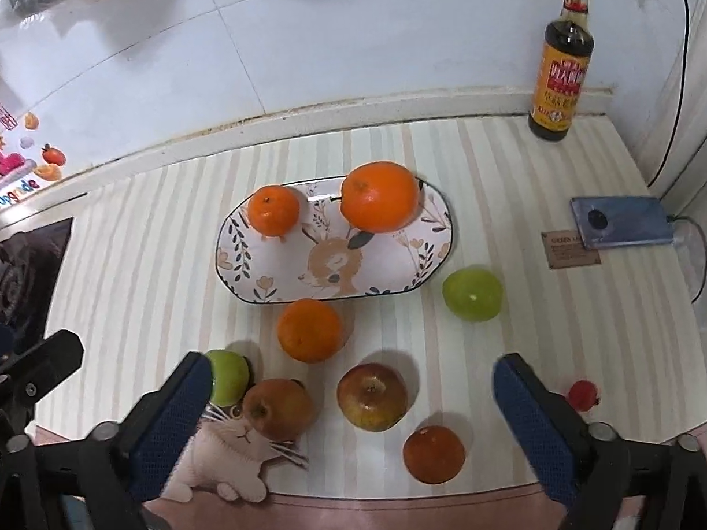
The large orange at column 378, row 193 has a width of 8.2 centimetres.
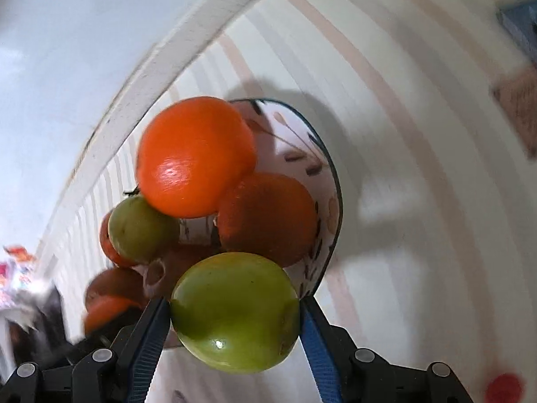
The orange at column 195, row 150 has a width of 8.1 centimetres.
